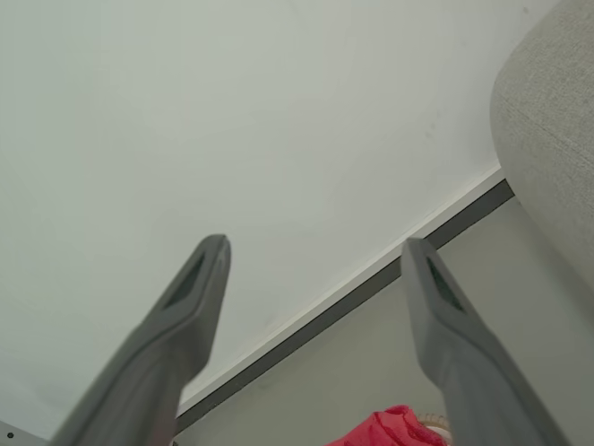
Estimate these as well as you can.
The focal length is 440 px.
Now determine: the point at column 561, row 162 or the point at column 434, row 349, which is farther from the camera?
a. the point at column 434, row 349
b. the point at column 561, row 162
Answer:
b. the point at column 561, row 162
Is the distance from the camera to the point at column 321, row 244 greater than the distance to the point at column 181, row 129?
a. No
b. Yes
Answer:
b. Yes
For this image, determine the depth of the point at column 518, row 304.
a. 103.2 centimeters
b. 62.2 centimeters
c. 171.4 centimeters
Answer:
b. 62.2 centimeters
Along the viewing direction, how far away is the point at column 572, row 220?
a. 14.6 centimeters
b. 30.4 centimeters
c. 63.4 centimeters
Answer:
b. 30.4 centimeters
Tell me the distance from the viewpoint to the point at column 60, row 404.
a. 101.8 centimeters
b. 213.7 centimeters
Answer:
a. 101.8 centimeters
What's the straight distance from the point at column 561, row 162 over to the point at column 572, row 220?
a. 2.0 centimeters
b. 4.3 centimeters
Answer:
b. 4.3 centimeters
